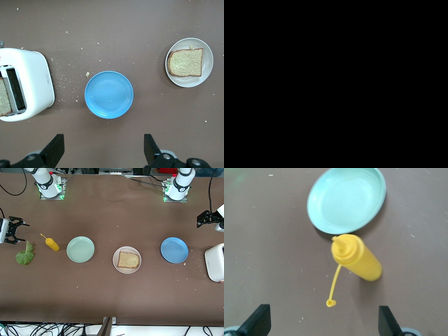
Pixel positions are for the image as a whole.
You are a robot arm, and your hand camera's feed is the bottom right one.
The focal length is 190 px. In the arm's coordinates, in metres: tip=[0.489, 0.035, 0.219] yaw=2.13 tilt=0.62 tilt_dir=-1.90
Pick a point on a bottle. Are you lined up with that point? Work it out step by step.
Bottle: at (357, 259)
Where the gripper would land if lowered straight down: (379, 308)
Offset right in the image ~ 0.003 m
Offset up in the image ~ 0.065 m
Image right, in the arm's axes = (cos(yaw), sin(yaw)) = (cos(2.13), sin(2.13)) = (-0.531, 0.848)
Image up, in the arm's axes = (-sin(yaw), cos(yaw)) = (-0.848, -0.531)
Move = offset right * image right + offset up * image up = 0.003 * (-0.531, 0.848) + 0.065 * (-0.848, -0.531) = (-0.057, -0.032) m
Goal = tip + move = (0.489, 0.035) + (-0.057, -0.032) = (0.432, 0.003) m
Length of the move = sqrt((-0.057)**2 + (-0.032)**2) = 0.065 m
Lined up (within 0.02 m)? 0.065 >= 0.02, so no
